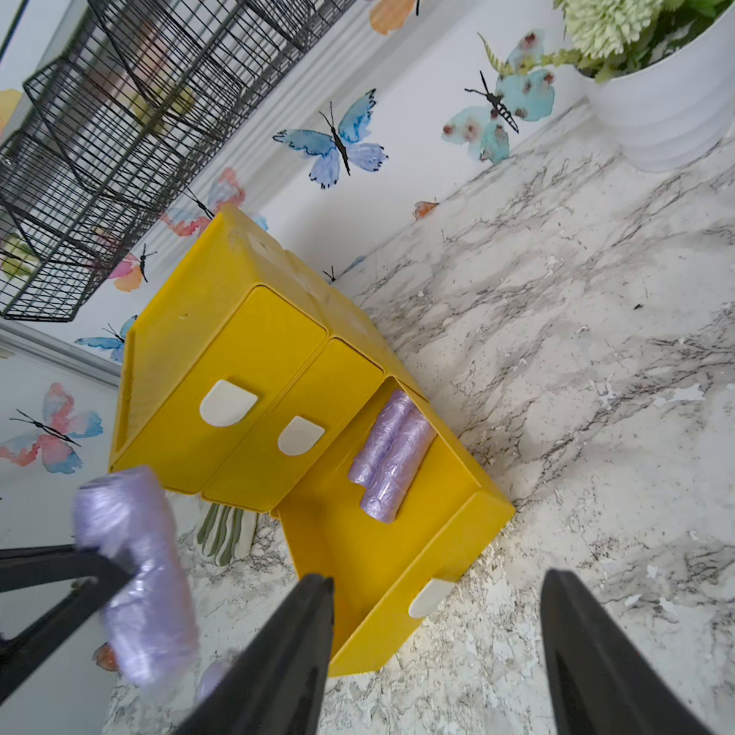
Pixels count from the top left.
### What lateral offset do the fingertips have to make up to be aligned with the stored lilac roll at column 392, row 481, in cm?
3.4 left

### What lateral offset do the fingertips have to make up to be aligned with the yellow plastic drawer at column 257, row 476, in cm?
15.9 left

### fingertips to the stored lilac roll at column 392, row 481, forward component along the approach axis only, in cm?
24.5

